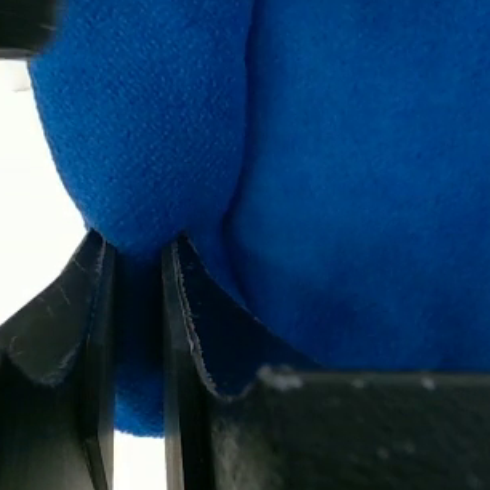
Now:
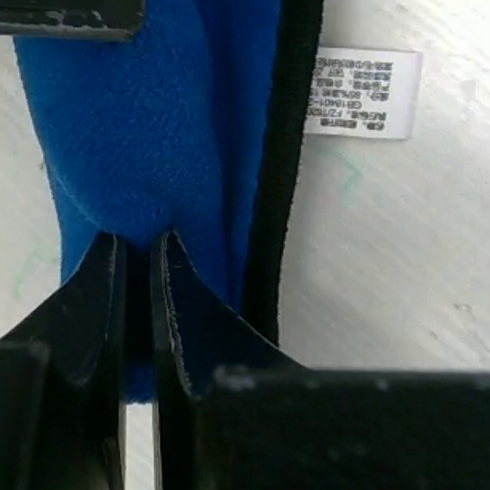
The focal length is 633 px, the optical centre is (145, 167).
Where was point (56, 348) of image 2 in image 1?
on the gripper
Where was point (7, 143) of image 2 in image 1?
hidden
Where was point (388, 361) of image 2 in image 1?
on the gripper
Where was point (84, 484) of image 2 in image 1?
on the gripper
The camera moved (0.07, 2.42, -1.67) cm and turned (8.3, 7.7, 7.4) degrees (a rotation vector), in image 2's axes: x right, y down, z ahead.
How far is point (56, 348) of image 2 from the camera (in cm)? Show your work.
Match in image 1: it moves with the camera, so can't triangulate
Estimated depth: about 7.9 cm
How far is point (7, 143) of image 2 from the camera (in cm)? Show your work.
Match in image 1: hidden, so can't triangulate
Estimated depth: about 18.2 cm
